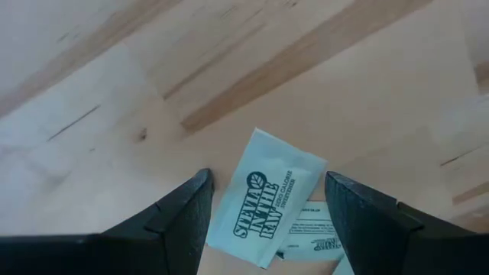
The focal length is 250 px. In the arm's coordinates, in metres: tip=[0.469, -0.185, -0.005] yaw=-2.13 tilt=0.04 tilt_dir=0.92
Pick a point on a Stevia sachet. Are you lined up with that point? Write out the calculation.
Stevia sachet: at (266, 196)
Spot straight below the gripper: (273, 179)
Offset right in the picture: about -0.003 m
Offset up in the picture: about -0.009 m
Picture right, in the arm's axes = (cos(yaw), sin(yaw)) = (cos(-2.13), sin(-2.13)) = (-0.531, -0.848)
Picture up, in the arm's axes = (-sin(yaw), cos(yaw)) = (0.848, -0.531)
Move = offset right * picture right + offset up * picture up = -0.003 * (-0.531, -0.848) + (-0.009) * (0.848, -0.531) = (-0.006, 0.007) m
Target = tip + move = (0.469, -0.185) + (-0.006, 0.007) = (0.463, -0.178) m
Distance to move = sqrt((-0.006)^2 + 0.007^2) = 0.009 m
Lined up (within 0.02 m)? 0.009 < 0.02, so yes
